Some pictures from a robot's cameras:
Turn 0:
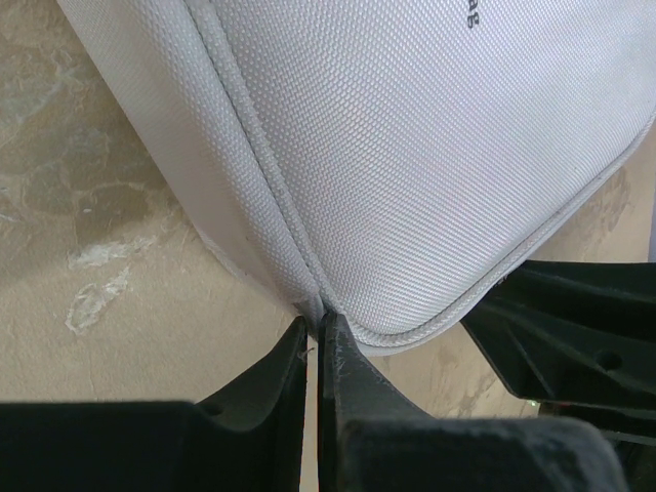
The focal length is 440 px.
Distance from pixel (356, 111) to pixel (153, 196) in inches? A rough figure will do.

4 inches.

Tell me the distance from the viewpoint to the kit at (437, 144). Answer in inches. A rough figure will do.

6 inches.

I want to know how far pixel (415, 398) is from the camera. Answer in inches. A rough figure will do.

13 inches.

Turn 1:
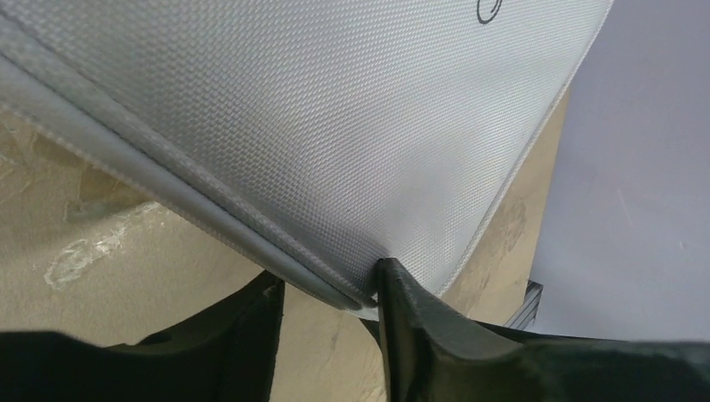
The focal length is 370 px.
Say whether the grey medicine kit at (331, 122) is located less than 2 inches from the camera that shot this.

No.

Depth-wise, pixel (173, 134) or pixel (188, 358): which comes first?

Pixel (188, 358).

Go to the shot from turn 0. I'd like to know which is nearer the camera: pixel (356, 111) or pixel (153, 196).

Pixel (356, 111).

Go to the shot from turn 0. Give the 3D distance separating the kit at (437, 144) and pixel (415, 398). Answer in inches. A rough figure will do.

10 inches.

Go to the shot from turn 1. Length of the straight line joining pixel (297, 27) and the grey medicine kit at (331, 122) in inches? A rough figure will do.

1 inch.

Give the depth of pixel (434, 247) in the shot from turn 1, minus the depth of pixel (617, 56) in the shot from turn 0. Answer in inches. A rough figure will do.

-1 inch.

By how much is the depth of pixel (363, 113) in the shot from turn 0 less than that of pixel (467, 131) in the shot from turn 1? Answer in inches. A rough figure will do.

1 inch.

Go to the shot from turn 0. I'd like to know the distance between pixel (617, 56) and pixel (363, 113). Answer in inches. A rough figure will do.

6 inches.

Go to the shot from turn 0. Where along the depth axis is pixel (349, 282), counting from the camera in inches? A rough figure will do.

6 inches.

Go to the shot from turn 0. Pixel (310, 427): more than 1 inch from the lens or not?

Yes.

